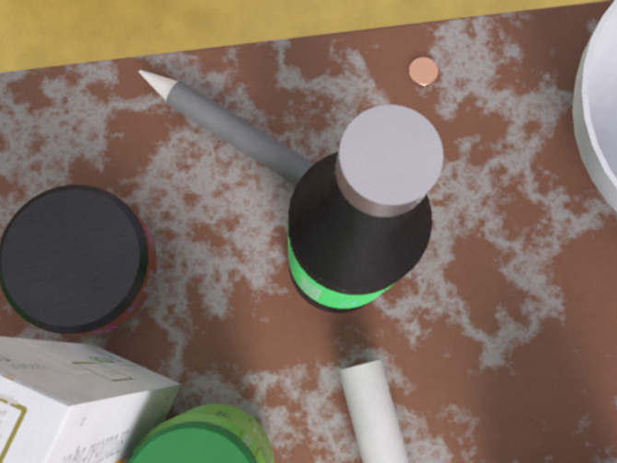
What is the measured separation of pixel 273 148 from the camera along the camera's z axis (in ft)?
1.408

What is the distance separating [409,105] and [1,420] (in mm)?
320

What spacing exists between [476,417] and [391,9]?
2.728 ft

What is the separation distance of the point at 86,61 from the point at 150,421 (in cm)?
85.2

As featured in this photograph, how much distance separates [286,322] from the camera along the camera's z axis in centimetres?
42.8

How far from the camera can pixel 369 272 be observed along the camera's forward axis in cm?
28.0

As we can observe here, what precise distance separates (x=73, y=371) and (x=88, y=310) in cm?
11.8

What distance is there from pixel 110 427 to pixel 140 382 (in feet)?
0.209

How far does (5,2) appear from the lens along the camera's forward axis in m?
1.105

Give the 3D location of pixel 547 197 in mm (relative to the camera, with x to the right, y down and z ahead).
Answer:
(147, -21, 446)

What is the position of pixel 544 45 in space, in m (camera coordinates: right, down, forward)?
(0.151, -0.119, 0.464)

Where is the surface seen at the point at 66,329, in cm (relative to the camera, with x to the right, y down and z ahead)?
(-13.3, 5.4, 39.1)

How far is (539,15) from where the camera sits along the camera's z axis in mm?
468

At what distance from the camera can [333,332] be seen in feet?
1.403

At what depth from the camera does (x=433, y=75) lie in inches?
17.96

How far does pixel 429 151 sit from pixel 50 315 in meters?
0.262

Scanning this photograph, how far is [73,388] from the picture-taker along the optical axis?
0.785ft

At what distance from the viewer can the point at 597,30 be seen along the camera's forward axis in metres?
0.387
